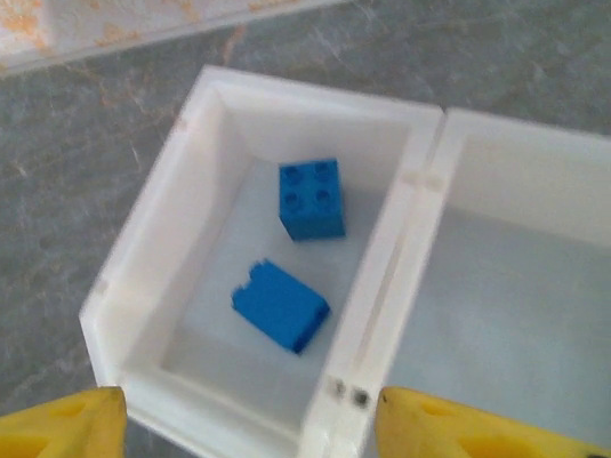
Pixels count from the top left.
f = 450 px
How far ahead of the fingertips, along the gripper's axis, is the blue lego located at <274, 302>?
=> Approx. 0.121 m.
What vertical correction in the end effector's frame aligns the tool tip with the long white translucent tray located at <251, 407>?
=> Down 0.115 m.
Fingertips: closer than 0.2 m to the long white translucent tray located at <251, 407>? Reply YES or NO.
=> YES.
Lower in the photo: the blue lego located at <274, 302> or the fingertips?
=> The fingertips.
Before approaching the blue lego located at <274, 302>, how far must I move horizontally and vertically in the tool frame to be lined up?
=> Right 0.012 m, then down 0.054 m.
